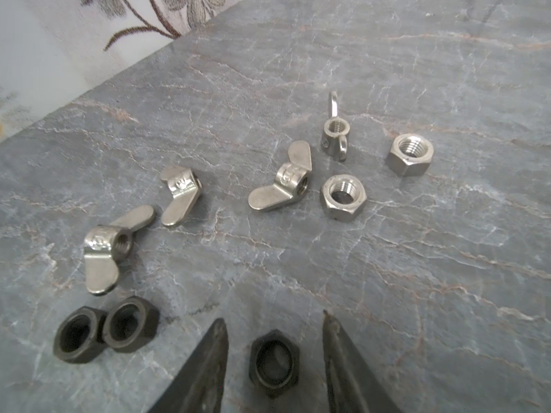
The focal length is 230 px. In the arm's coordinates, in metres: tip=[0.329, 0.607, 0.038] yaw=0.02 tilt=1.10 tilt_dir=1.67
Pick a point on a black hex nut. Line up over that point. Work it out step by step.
Black hex nut: pixel (80, 345)
Spot straight below the gripper: (276, 337)
Gap right in the image ~ -0.098 m
Gap up in the image ~ -0.002 m
Image right, in the arm's axes = (cos(yaw), sin(yaw)) = (cos(0.02), sin(0.02)) = (1.000, 0.020)
Image up, in the arm's axes = (-sin(yaw), cos(yaw)) = (-0.020, 1.000)
Move = gap right * image right + gap up * image up = -0.098 * (1.000, 0.020) + (-0.002) * (-0.020, 1.000) = (-0.098, -0.004) m
Goal = tip + move = (0.329, 0.607) + (-0.098, -0.004) = (0.231, 0.603) m
Length of the move = sqrt((-0.098)**2 + (-0.004)**2) = 0.098 m
Lined up before the move (within 0.02 m)? 0.098 >= 0.02, so no
